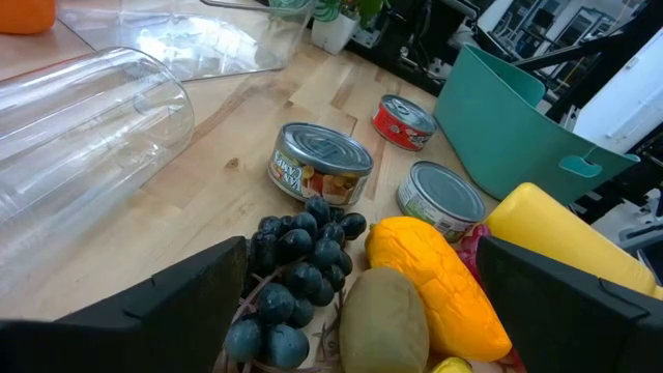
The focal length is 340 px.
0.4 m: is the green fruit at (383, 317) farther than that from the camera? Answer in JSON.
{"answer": false}

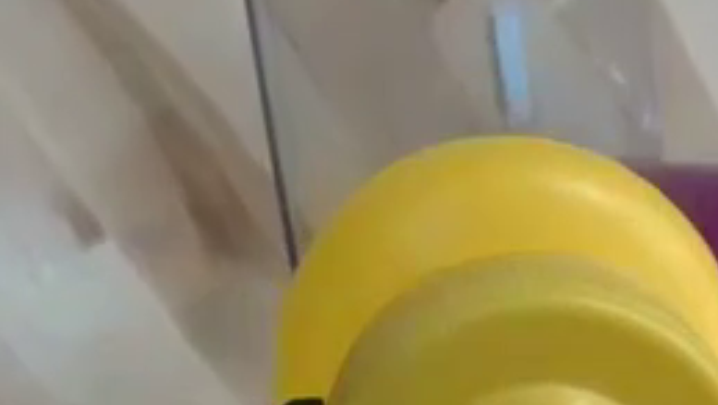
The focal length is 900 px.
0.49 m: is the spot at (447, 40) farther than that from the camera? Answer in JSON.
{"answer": false}

